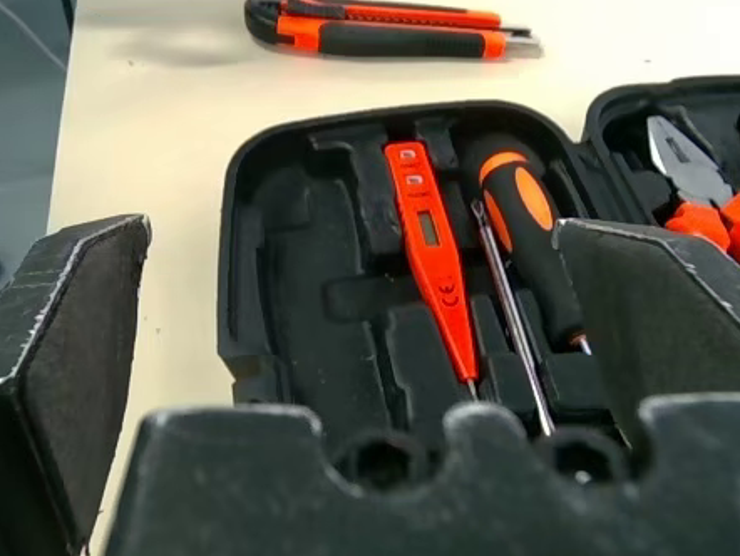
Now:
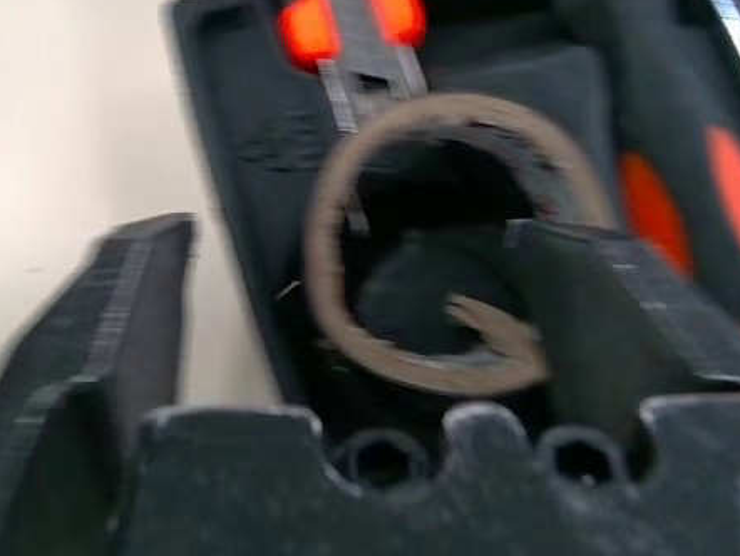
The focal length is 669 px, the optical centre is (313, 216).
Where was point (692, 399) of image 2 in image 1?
on the gripper
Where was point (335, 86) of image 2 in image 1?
hidden
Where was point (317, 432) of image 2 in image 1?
on the gripper
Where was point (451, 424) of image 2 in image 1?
on the gripper
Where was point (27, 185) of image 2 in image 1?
out of view
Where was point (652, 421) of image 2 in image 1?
on the gripper
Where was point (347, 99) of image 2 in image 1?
hidden
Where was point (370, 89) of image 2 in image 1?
hidden
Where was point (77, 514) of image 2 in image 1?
on the gripper
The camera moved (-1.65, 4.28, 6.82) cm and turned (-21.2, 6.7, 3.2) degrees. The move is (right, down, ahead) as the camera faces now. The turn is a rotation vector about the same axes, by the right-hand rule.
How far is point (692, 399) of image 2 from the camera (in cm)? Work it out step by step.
In image 1: it moves with the camera, so can't triangulate
Estimated depth ≈ 6.1 cm
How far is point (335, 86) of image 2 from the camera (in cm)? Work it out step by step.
In image 1: hidden, so can't triangulate
Estimated depth ≈ 13.5 cm
